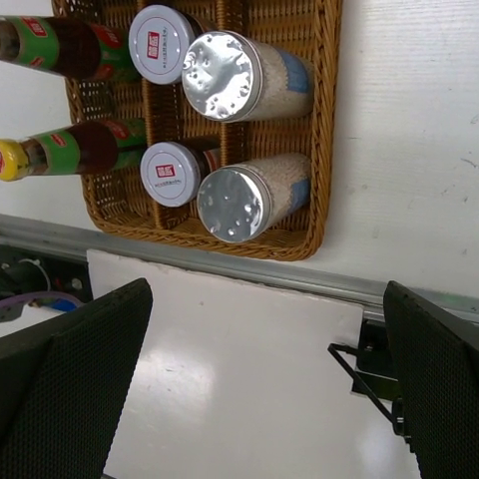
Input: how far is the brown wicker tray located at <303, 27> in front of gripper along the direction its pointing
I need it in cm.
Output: About 32.1 centimeters
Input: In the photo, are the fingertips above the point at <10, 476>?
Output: Yes
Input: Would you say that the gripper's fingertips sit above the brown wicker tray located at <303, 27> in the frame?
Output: No
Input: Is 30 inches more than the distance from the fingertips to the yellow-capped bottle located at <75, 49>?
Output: Yes
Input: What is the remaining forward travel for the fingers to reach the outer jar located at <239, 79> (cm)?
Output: About 16.8 centimeters
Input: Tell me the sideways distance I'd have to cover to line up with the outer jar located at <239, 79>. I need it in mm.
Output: Left by 24 millimeters
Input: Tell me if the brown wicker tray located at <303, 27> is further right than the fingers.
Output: Yes
